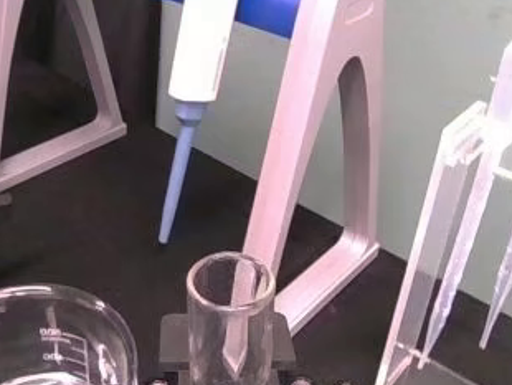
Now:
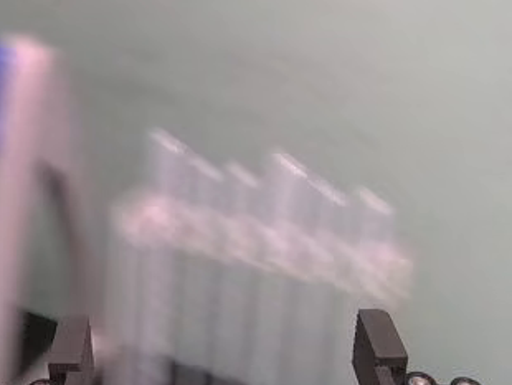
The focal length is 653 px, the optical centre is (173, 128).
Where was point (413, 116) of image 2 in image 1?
out of view
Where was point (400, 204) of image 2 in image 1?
out of view
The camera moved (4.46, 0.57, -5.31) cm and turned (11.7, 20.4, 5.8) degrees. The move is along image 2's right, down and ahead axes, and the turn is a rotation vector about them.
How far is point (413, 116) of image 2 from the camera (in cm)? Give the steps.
Same point in image 1: out of view, so can't triangulate
Estimated depth ≈ 69.5 cm
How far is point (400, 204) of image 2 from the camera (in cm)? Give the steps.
Same point in image 1: out of view, so can't triangulate
Estimated depth ≈ 72.6 cm
